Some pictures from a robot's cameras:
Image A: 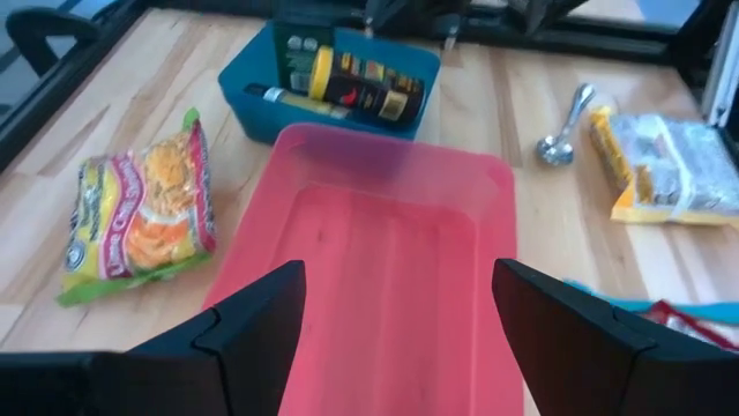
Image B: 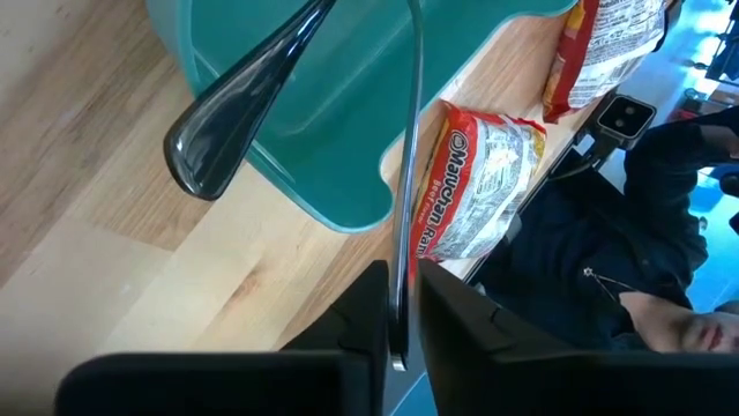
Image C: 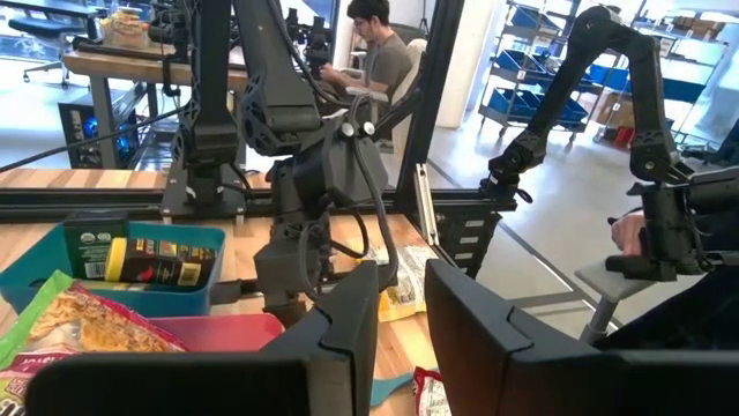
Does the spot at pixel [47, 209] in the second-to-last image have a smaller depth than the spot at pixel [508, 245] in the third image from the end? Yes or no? Yes
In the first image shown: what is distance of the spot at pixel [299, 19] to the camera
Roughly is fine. 36 centimetres
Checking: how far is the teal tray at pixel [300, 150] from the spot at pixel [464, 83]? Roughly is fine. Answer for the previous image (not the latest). 13 centimetres
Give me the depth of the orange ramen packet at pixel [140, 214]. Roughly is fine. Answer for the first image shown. 27 centimetres
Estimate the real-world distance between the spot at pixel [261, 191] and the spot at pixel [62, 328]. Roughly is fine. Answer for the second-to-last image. 9 centimetres
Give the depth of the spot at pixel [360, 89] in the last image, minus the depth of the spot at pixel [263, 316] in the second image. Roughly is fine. 196 centimetres
